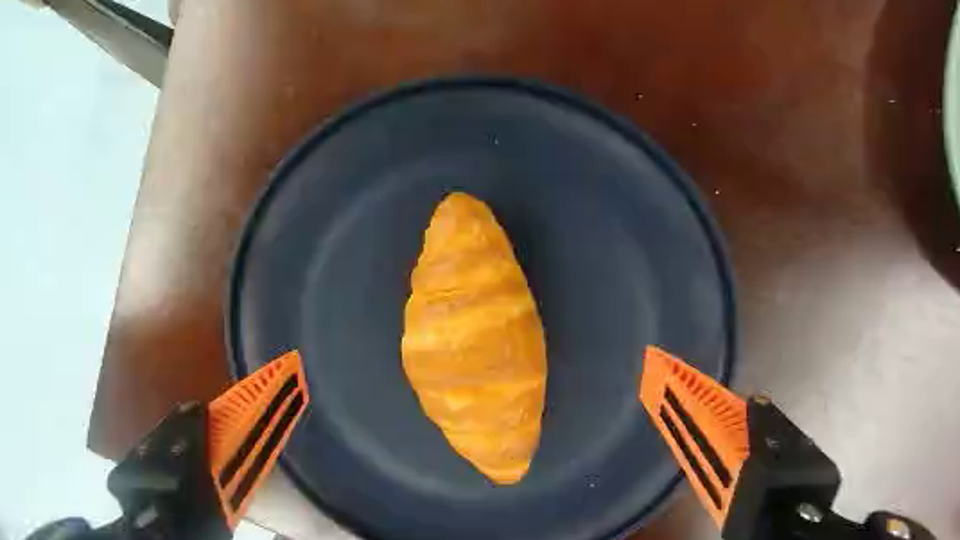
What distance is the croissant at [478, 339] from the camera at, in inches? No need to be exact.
7 in.
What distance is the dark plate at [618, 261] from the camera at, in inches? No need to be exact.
8 in.
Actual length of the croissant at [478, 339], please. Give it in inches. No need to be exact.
5 in.
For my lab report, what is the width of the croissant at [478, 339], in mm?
64 mm.
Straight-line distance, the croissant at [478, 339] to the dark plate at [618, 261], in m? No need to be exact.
0.08 m.
